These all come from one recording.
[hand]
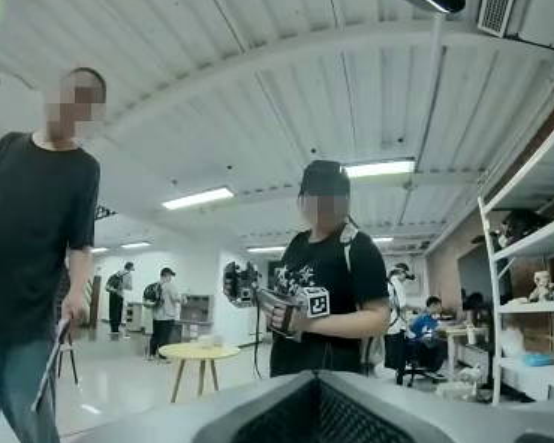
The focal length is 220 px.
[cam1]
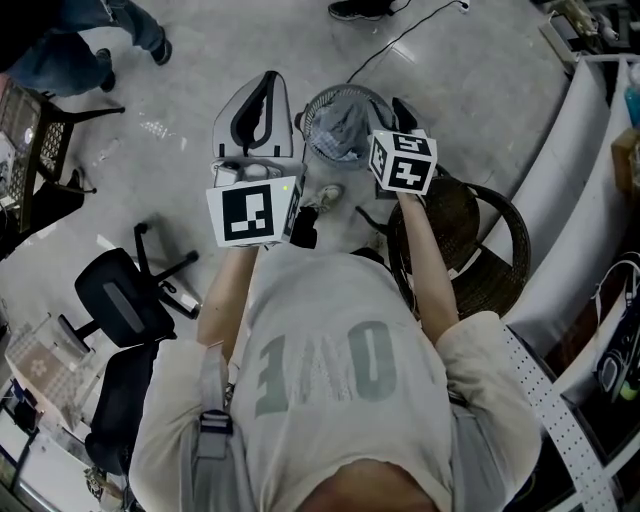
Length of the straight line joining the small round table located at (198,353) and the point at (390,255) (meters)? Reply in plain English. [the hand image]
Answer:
It comes to 4.88 m.
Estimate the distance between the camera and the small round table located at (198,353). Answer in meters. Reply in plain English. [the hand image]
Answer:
1.38 m.
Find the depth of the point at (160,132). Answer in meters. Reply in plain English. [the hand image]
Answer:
About 2.53 m from the camera.
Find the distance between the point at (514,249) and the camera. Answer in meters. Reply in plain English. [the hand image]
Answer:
Roughly 1.05 m.
